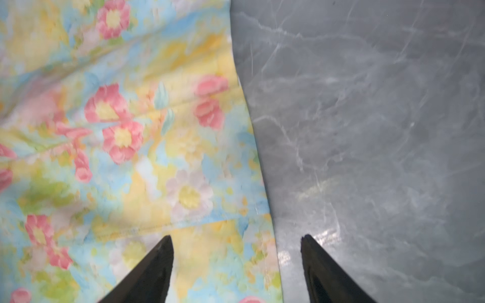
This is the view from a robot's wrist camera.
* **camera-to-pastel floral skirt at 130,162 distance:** 18.4 cm
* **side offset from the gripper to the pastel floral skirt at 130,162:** 11.3 cm to the left
